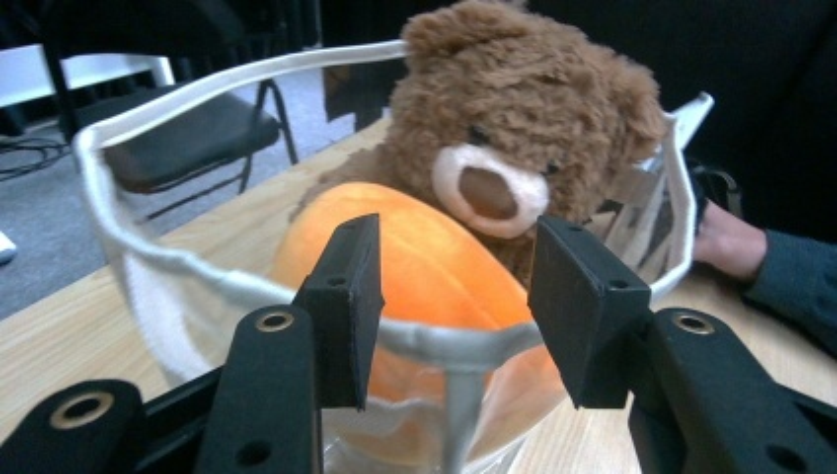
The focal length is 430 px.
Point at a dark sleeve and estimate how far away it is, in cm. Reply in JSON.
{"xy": [794, 287], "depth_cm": 36.5}
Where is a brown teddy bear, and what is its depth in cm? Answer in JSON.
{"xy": [528, 113], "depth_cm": 21.1}
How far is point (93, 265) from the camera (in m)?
1.197
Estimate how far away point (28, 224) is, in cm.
130.6
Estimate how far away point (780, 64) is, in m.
0.994
